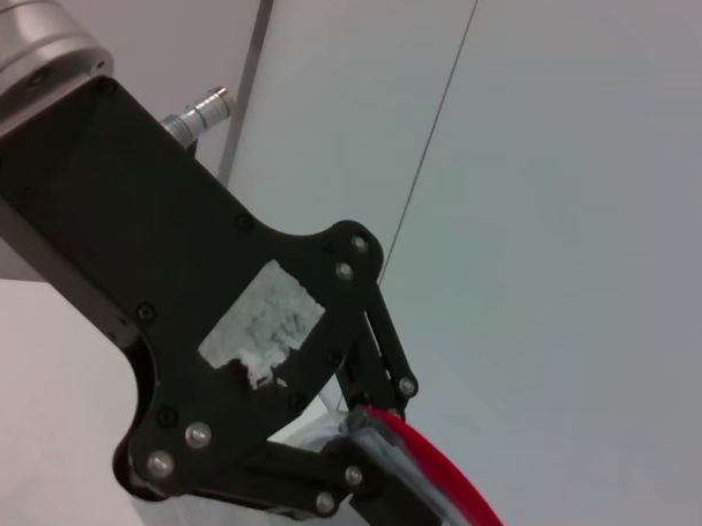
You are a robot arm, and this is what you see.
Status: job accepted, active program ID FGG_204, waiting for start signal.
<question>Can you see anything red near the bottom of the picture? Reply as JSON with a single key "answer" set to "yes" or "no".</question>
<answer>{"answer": "yes"}</answer>
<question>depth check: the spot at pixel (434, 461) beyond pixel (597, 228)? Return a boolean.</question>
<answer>false</answer>
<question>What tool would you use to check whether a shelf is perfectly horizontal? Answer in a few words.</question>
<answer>A spirit level</answer>
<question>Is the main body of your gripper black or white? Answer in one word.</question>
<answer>Black</answer>
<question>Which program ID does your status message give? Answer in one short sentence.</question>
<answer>The active program ID is FGG_204.</answer>
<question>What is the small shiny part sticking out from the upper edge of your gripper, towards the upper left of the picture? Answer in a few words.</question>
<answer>A silver cylindrical connector</answer>
